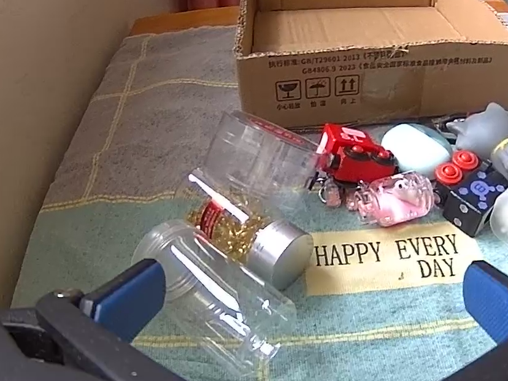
the pink bottle at (x=397, y=199) - width ... 3 cm
line length the silver lid at (x=281, y=251) to the pink bottle at (x=397, y=199) ... 9 cm
the pink bottle at (x=397, y=199) actual length ... 5 cm
